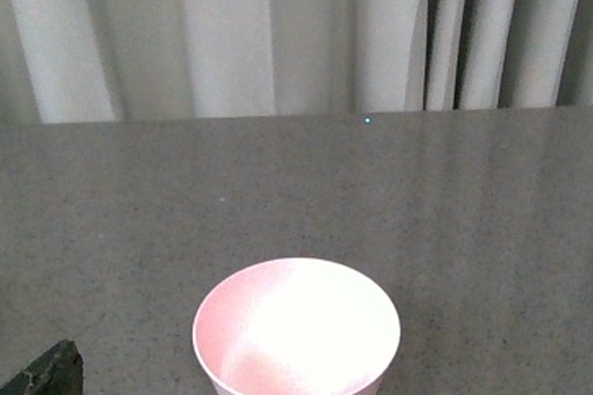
How far would the fingers have to move in a straight line to touch the bowl at x=298, y=343?
1: 0.165 m
2: 0.079 m
3: 0.717 m
4: 0.344 m
Answer: 4: 0.344 m
